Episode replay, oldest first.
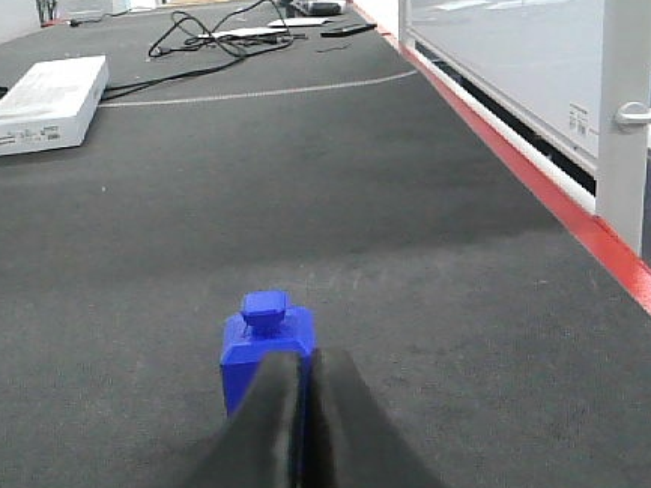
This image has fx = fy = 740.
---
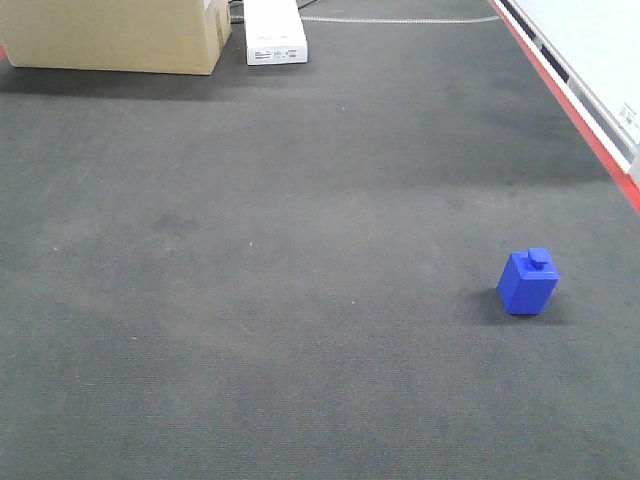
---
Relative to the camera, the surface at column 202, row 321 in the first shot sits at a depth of 55cm.
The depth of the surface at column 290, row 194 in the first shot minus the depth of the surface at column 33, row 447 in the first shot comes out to 37cm.
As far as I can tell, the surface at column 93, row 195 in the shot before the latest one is 84cm from the camera.
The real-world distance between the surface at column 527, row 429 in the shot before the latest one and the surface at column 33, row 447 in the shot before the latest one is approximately 27cm.
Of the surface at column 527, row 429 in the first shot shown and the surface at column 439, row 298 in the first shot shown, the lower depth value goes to the surface at column 527, row 429 in the first shot shown.
